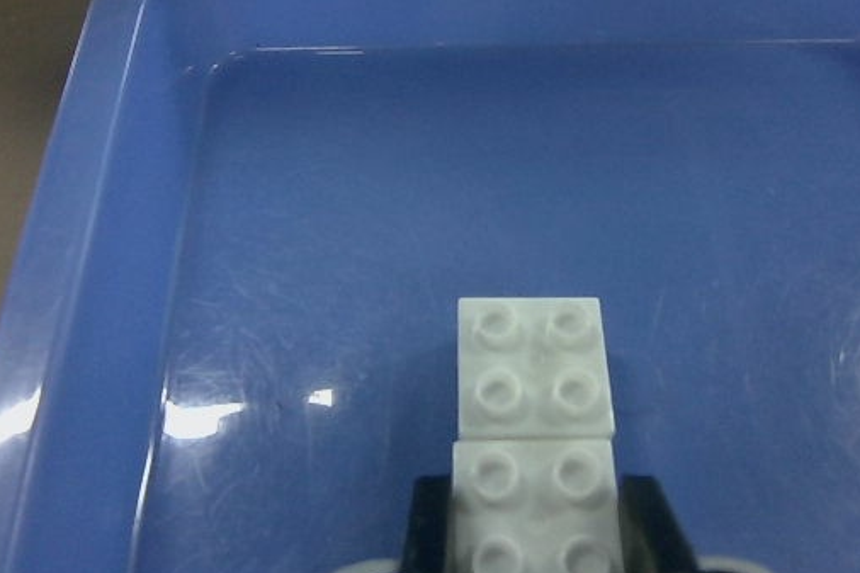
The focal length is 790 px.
**Question:** Distance from the end of the fingers to the blue tray seen at (92,276), please.
**Answer:** About 10.8 cm.

